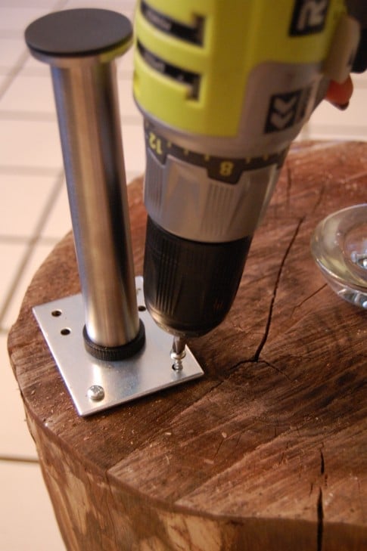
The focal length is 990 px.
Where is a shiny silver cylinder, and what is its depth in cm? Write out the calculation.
Position in the image: (94, 164)
Endpoints: (76, 10), (114, 345)
Span in the image = √((114 - 76)² + (345 - 10)²) = 337 px
Real span ≈ 15.4 cm
Distance = focal length × real span / span in the image = 990 × 15.4 / 337 = 45.2 cm
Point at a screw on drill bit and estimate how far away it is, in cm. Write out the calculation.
Position in the image: (178, 352)
Endpoints: (177, 370), (178, 336)
Span in the image = √((178 - 177)² + (370 - 336)²) = 34 px
Real span ≈ 1.7 cm
Distance = focal length × real span / span in the image = 990 × 1.7 / 34 = 49.5 cm
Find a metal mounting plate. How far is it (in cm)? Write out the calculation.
Position in the image: (109, 375)
Endpoints: (42, 332), (195, 378)
Span in the image = √((195 - 42)² + (378 - 332)²) = 160 px
Real span ≈ 8.2 cm
Distance = focal length × real span / span in the image = 990 × 8.2 / 160 = 50.7 cm
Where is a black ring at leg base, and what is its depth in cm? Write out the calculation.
Position in the image: (115, 349)
Endpoints: (86, 350), (144, 343)
Span in the image = √((144 - 86)² + (350 - 343)²) = 58 px
Real span ≈ 3.0 cm
Distance = focal length × real span / span in the image = 990 × 3.0 / 58 = 51.2 cm
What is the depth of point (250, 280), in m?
0.566
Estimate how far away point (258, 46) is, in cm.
37.5
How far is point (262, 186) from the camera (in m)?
0.424
